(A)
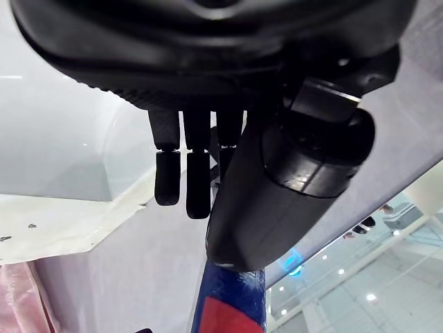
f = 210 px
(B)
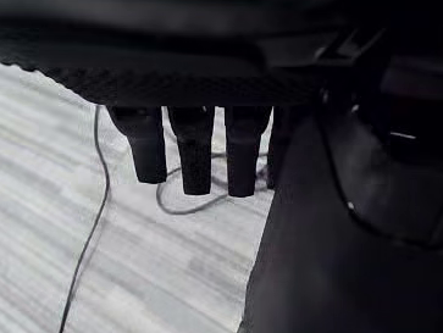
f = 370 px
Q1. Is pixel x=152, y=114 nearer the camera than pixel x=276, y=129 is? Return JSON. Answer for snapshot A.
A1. {"estimate": false}

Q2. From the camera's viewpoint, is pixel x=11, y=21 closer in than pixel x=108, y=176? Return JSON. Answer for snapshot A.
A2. {"estimate": true}

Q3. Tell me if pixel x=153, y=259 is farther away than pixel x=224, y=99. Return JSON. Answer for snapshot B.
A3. {"estimate": true}

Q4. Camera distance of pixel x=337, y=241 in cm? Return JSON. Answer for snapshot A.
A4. {"estimate_cm": 41.5}

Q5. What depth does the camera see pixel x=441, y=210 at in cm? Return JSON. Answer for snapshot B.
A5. {"estimate_cm": 4.3}

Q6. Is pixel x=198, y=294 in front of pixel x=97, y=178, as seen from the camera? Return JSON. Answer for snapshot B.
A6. {"estimate": true}

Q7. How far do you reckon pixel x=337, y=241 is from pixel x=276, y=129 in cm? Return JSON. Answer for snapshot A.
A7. {"estimate_cm": 44.1}

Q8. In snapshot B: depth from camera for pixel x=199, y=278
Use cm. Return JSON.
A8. {"estimate_cm": 65.8}

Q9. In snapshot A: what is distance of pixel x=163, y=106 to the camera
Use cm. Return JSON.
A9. {"estimate_cm": 8.1}

